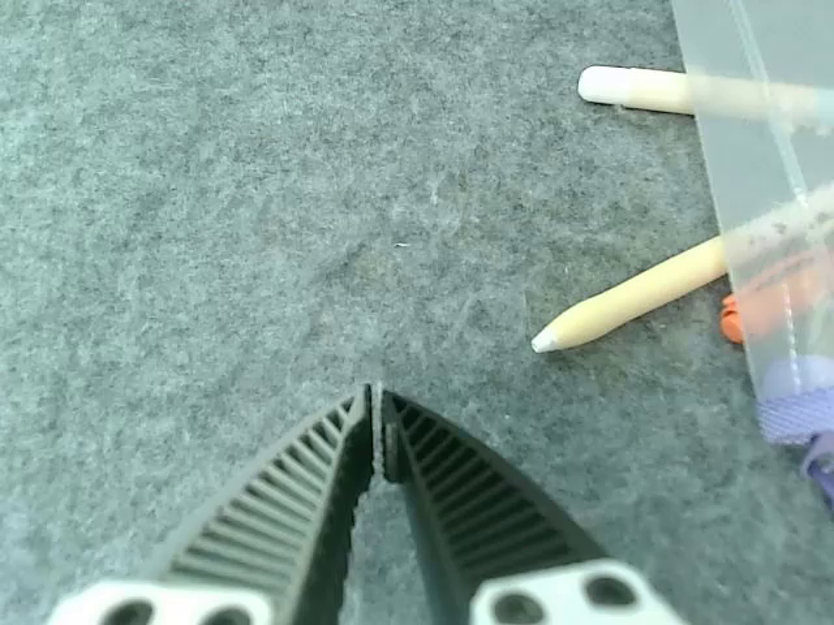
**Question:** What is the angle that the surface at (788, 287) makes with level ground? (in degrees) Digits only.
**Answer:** 7

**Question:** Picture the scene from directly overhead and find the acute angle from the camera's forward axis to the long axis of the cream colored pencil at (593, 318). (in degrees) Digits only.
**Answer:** 61

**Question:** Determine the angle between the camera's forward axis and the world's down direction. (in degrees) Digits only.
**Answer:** 21

